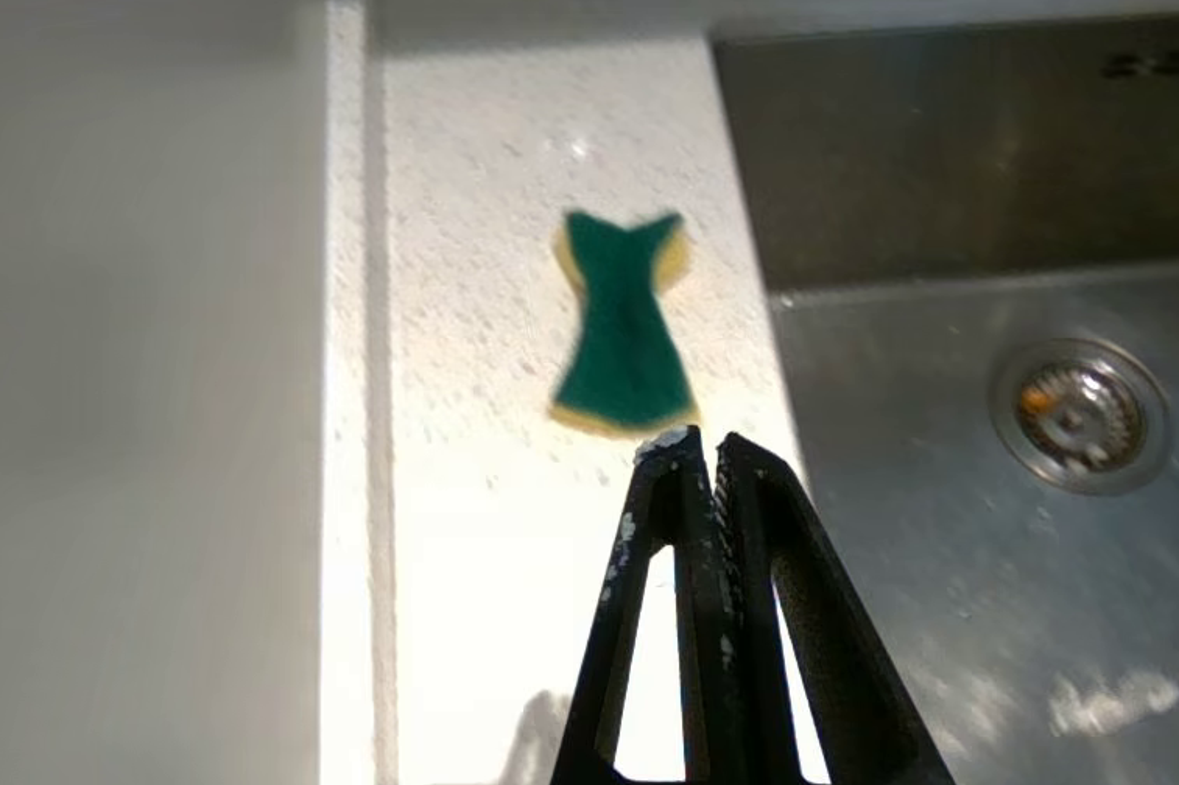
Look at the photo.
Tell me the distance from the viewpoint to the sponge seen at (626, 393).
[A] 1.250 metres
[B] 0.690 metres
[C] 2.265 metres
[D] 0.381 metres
D
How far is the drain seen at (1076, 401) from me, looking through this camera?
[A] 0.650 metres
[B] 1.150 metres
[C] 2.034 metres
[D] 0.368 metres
A
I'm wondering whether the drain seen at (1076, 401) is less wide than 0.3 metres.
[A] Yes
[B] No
A
